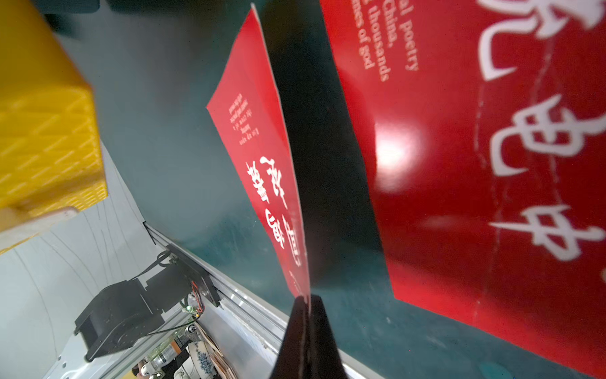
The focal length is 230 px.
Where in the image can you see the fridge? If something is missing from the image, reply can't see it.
can't see it
Give a pixel on the held postcard, and its distance along the optical axis in centimeters. If something is missing from the image, reply can't see it.
261,152, 11.8 cm
